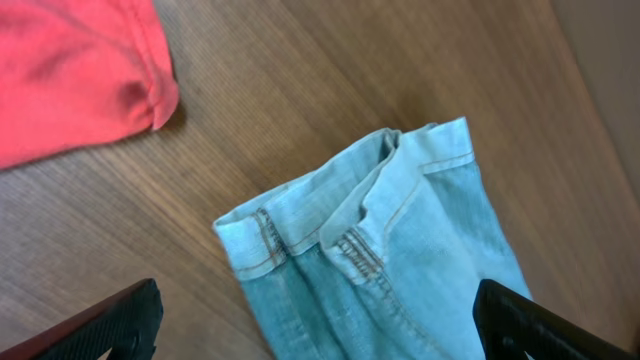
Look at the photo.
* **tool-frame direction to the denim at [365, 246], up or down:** down
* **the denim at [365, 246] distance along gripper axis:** 7 cm
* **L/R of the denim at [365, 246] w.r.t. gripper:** right
